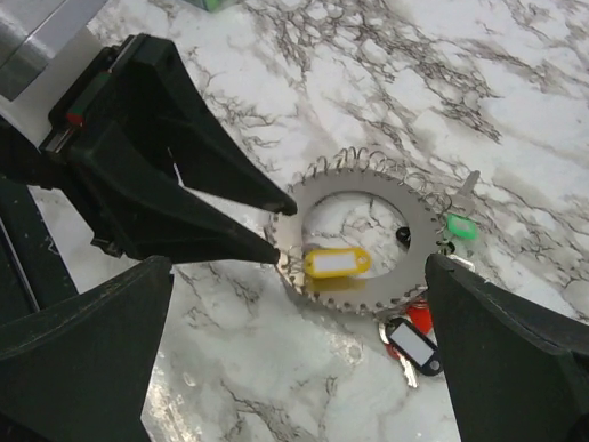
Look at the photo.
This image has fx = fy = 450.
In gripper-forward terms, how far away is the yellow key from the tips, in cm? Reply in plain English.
The yellow key is 10.5 cm ahead.
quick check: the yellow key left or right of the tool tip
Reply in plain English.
Looks like right.
